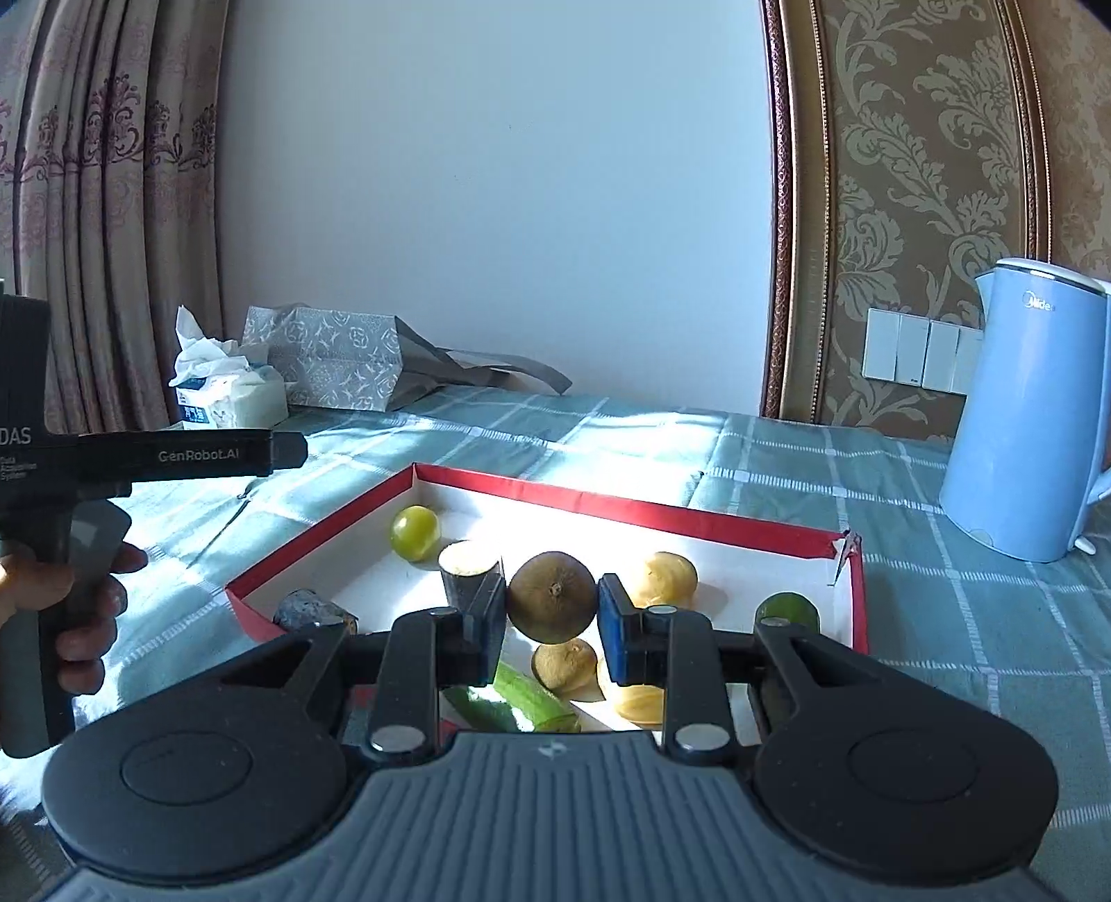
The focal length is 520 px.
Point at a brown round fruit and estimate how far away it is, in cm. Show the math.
Pixel: (553, 593)
Edges: (520, 631), (584, 566)
Span in the image = sqrt((584 - 520)^2 + (631 - 566)^2) = 91 px
Actual span: about 2.3 cm
Distance = focal length * actual span / span in the image = 520 * 2.3 / 91 = 13.1 cm
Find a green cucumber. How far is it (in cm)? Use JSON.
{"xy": [514, 703], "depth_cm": 18.3}
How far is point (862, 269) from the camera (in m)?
0.523
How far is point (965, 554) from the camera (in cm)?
30.0
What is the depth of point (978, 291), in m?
0.463
